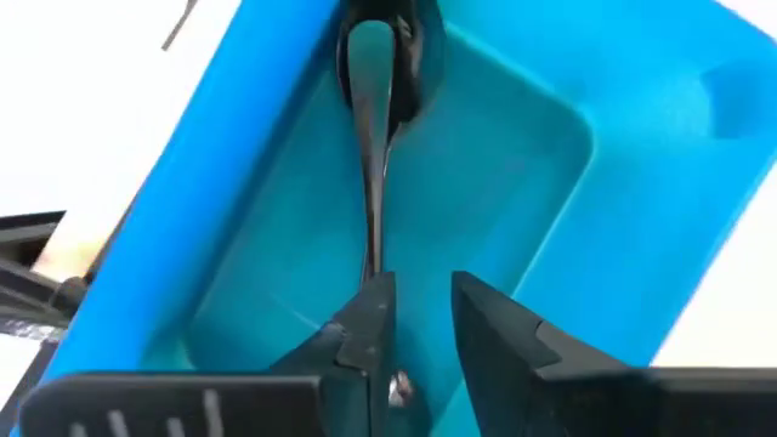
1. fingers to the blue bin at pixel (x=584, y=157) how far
3.7 inches
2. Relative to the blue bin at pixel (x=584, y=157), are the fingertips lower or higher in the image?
lower
